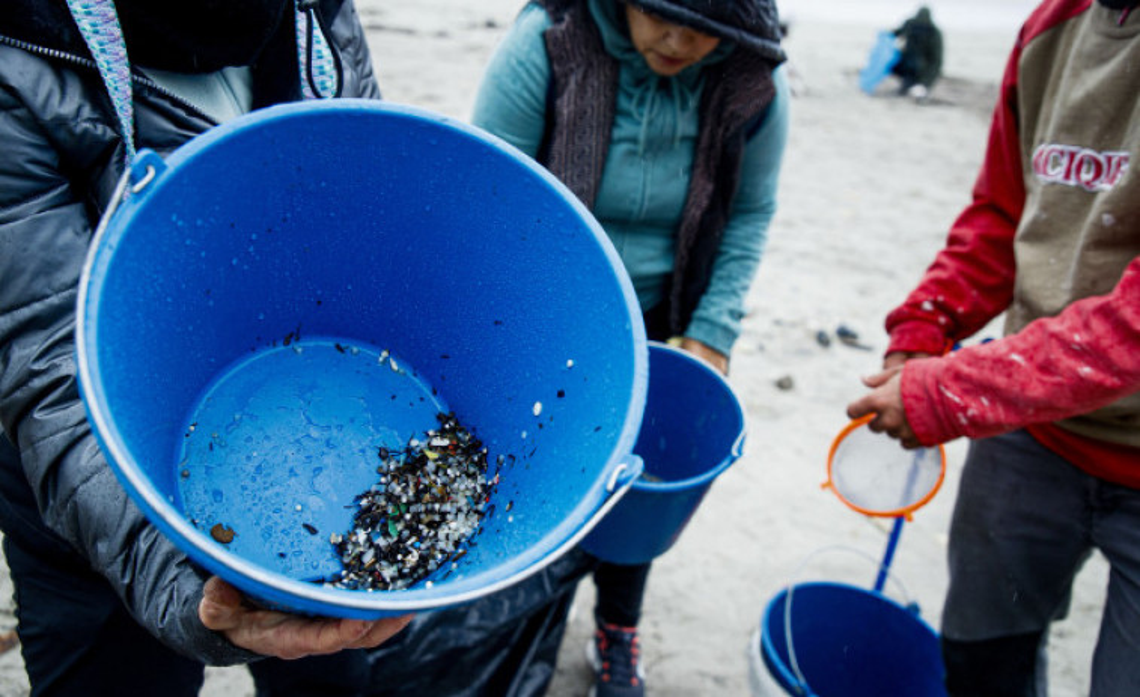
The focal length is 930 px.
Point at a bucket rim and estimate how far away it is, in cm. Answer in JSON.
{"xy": [256, 572], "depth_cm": 43.4}
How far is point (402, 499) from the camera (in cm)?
64.8
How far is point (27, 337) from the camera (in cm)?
52.9
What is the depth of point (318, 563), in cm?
61.7
